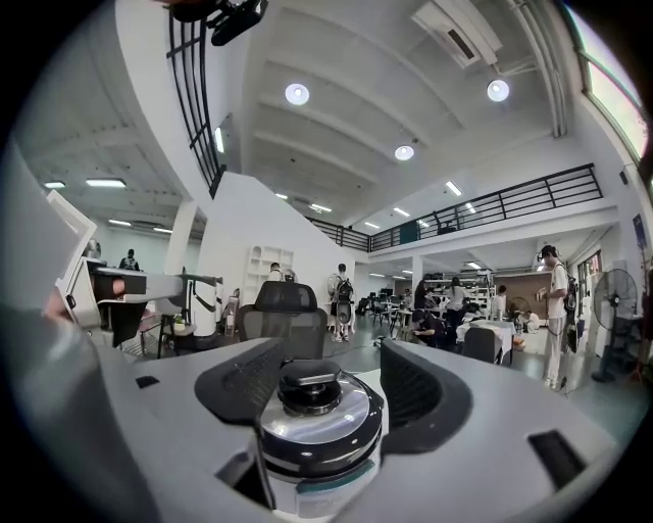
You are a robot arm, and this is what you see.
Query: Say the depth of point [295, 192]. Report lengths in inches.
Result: 283.2 inches, roughly.
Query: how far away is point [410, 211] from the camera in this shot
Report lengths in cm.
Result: The depth is 702.1 centimetres.
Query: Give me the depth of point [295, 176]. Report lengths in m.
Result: Around 6.168 metres.
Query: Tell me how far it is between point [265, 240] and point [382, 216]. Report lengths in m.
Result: Somewhere around 6.411 metres.
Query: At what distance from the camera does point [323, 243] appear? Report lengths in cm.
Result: 407.5 centimetres, roughly.
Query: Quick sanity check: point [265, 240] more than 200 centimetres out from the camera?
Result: yes
